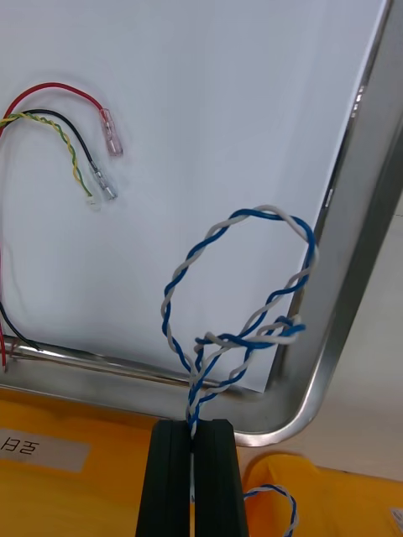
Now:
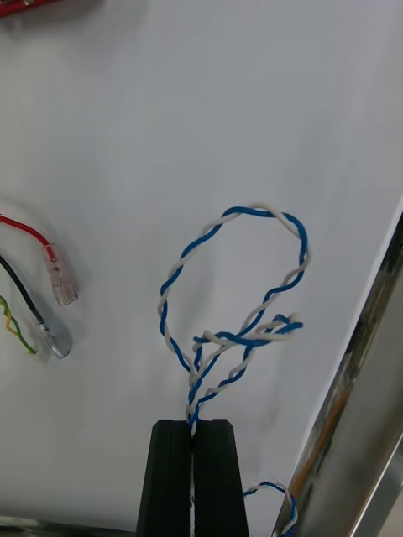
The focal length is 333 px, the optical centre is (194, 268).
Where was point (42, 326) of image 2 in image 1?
[98, 173]
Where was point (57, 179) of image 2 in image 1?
[109, 57]
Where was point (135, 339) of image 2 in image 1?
[165, 187]
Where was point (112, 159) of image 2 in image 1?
[148, 40]
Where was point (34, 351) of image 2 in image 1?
[91, 195]
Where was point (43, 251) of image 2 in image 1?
[99, 114]
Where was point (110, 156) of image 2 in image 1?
[146, 37]
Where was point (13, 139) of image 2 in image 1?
[79, 28]
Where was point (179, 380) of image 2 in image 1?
[198, 223]
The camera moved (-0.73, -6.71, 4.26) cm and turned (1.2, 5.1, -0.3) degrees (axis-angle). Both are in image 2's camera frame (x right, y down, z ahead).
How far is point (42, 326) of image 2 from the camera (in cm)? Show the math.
Match in image 1: (98, 173)
Lens distortion: small
Corrected for the turn = (98, 173) rotated by (-1.2, -5.1, 0.3) degrees = (66, 177)
Disparity in y = 177 - 326 = -149 px
Pixels from centre = 177 - 268 = -91 px
Depth = (focal length * move down - pixels from centre * move ahead) / disparity = (333 * (-6.71) - (-91) * 4.26) / (-149) = (-2234.43 - (-387.66)) / (-149) = -1846.77 / (-149) = 12.4 cm
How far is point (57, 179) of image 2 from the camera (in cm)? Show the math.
Match in image 1: (109, 57)
Lens distortion: small
Corrected for the turn = (109, 57) rotated by (-1.2, -5.1, 0.3) degrees = (79, 61)
Disparity in y = 61 - 179 = -118 px
Pixels from centre = 61 - 268 = -207 px
Depth = (focal length * move down - pixels from centre * move ahead) / disparity = (333 * (-6.71) - (-207) * 4.26) / (-118) = (-2234.43 - (-881.82)) / (-118) = -1352.61 / (-118) = 11.5 cm
